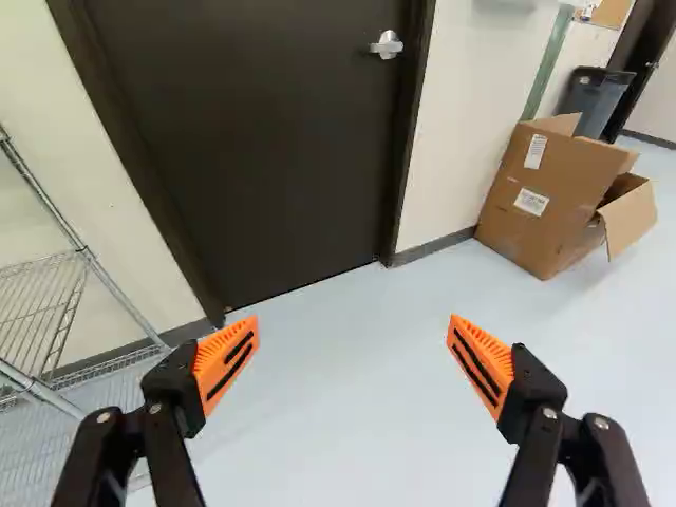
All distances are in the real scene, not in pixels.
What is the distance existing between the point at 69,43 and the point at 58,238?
506 millimetres

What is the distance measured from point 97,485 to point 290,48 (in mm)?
989

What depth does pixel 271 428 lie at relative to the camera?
0.824 metres

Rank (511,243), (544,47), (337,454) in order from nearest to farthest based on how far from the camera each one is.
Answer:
(337,454) < (544,47) < (511,243)

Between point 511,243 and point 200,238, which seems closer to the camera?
point 200,238

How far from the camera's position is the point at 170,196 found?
83.5 cm

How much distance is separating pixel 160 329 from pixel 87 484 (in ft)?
3.892

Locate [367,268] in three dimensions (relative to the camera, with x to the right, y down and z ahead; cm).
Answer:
(11.3, 2.9, 142.9)

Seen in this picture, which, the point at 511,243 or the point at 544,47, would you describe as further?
the point at 511,243

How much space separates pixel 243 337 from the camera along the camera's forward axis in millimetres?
157

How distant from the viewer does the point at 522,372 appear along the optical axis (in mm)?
116

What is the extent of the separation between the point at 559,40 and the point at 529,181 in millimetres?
601

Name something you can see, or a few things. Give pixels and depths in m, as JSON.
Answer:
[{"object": "door", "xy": [255, 137], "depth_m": 0.850}, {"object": "handle", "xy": [387, 47], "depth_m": 0.791}]

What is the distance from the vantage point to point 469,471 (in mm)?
732

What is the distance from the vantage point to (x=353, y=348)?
1048 millimetres

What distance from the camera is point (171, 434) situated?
0.093 metres

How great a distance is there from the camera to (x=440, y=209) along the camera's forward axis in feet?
4.584

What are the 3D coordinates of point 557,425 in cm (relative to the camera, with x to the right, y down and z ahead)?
(8.4, 6.4, 9.8)
